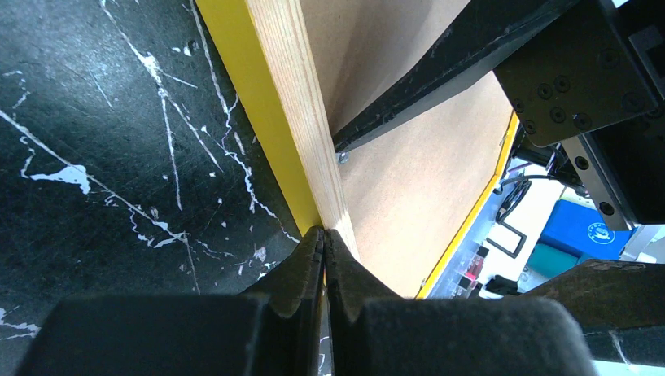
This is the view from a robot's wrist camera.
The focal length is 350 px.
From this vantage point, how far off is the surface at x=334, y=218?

5.6 inches

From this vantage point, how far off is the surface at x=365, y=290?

3.2 inches

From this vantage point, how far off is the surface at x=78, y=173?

3.1 inches

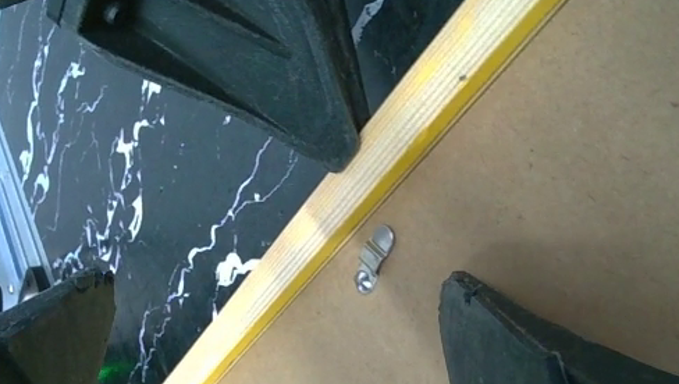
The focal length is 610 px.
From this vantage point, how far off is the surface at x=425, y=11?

6.8 inches

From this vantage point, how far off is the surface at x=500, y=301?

4.7 inches

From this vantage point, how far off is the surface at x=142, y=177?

12.0 inches

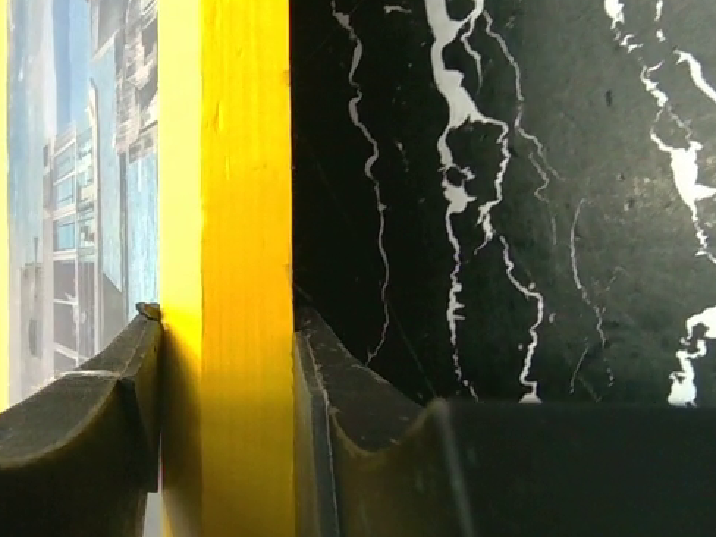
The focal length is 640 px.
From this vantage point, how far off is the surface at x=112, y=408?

3.2 inches

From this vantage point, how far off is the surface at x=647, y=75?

7.4 inches

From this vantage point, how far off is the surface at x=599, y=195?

7.7 inches

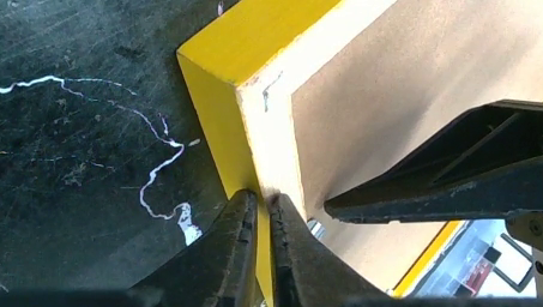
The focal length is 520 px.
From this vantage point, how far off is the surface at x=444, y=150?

7.9 inches

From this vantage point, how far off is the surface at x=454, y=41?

8.7 inches

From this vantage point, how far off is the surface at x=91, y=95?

4.1 inches

